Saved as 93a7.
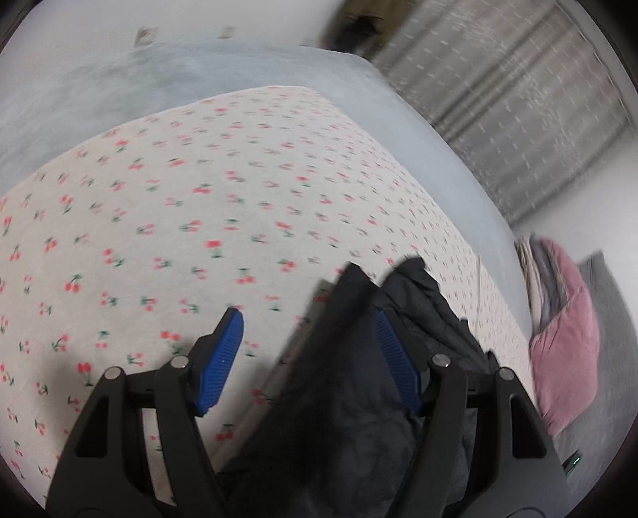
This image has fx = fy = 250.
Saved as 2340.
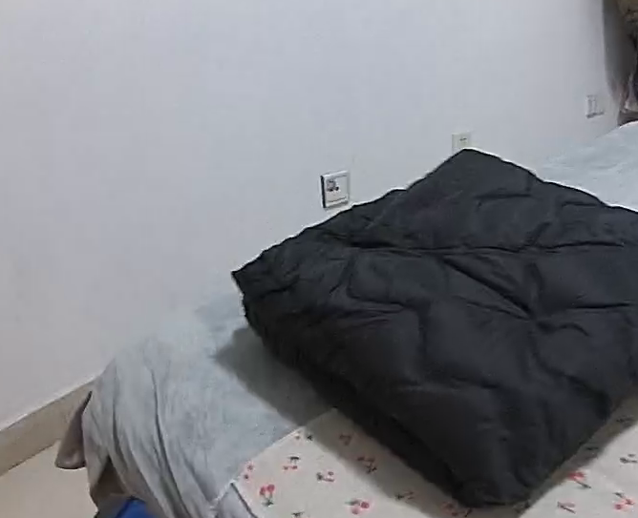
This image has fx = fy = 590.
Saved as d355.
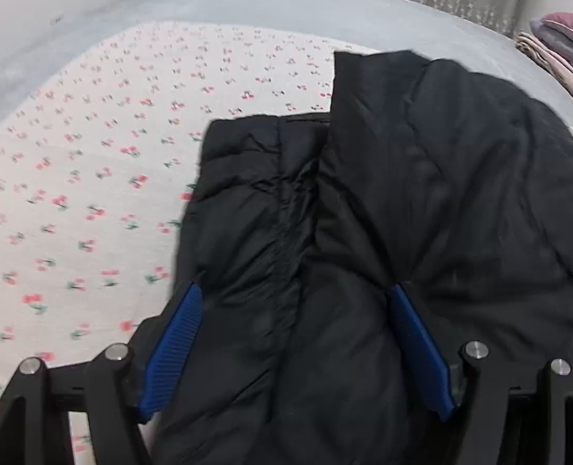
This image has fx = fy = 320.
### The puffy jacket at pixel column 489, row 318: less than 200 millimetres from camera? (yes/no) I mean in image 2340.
No.

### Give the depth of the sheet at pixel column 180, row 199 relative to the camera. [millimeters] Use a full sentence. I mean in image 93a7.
The distance between the lens and the sheet at pixel column 180, row 199 is 198 millimetres.

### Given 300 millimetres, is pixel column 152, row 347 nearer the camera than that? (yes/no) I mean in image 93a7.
Yes.

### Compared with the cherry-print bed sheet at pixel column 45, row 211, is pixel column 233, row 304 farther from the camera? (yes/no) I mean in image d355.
No.

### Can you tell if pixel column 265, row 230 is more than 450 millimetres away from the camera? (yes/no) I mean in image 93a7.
No.

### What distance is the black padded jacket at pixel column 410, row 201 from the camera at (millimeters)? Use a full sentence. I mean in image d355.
The range from the camera to the black padded jacket at pixel column 410, row 201 is 133 millimetres.

